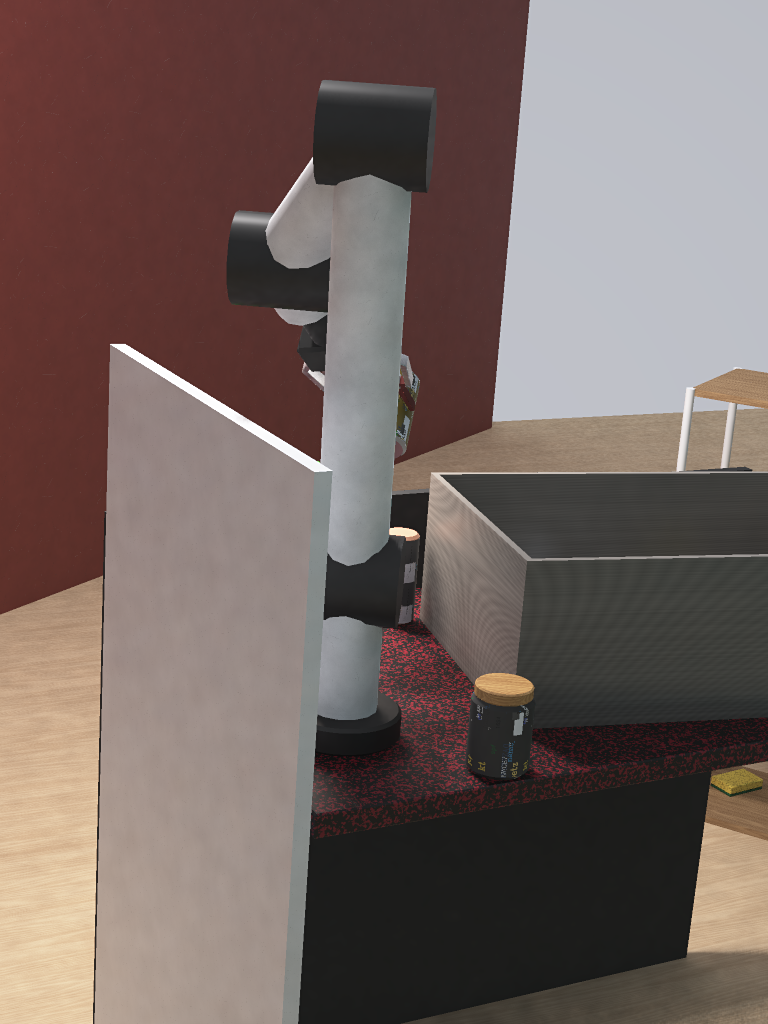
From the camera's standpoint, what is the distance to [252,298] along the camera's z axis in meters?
1.927

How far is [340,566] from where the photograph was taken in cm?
190.5

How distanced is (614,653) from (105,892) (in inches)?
34.18

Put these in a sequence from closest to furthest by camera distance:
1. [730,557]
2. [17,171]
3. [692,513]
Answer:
[730,557]
[692,513]
[17,171]

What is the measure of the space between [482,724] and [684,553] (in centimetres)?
71.4

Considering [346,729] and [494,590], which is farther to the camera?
[494,590]

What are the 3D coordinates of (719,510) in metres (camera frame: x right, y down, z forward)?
(0.504, -0.002, 2.495)

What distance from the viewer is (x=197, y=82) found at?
4945mm

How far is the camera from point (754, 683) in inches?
83.93

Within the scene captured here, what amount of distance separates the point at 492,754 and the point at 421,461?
4.739 meters

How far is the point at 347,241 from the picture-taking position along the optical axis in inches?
69.86

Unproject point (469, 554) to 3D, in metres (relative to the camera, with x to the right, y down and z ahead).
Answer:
(0.113, 0.056, 2.203)

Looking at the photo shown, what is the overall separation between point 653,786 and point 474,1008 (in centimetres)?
50.4

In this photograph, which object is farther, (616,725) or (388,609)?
(616,725)

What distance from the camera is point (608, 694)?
2079 millimetres

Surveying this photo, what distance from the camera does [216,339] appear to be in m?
5.296

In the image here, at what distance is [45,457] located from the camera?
4.676m
